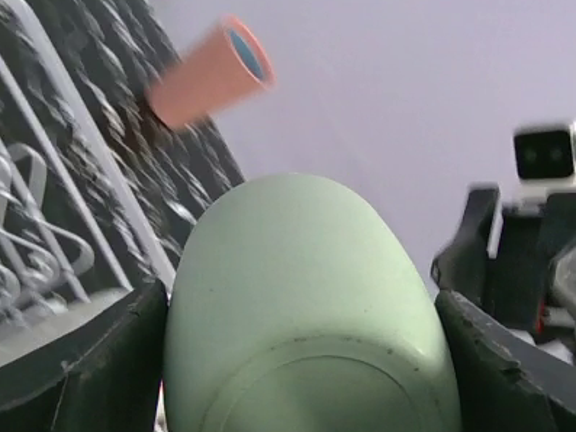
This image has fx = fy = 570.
Ranking the spot at pixel x=351, y=232 and the spot at pixel x=216, y=379 by distance from the camera, which comes out farther?
The spot at pixel x=351, y=232
Estimate the depth separation of the spot at pixel x=132, y=12 relative to the spot at pixel x=289, y=402. Round it. Don't use digits.
Twenty-four inches
Work out how far the spot at pixel x=150, y=381 is from the camera's viewpoint. Round it. Don't use digits.
Five inches
What distance separates the spot at pixel x=360, y=319 from the camera? Round it. Don't use digits.
Four inches
Estimate the true distance between the spot at pixel x=553, y=9 and the spot at pixel x=132, y=12. Round it. Don't use digits.
Twenty-one inches
Estimate the distance from the camera to the spot at pixel x=553, y=9. Round it. Don't use digits.
Twenty-seven inches
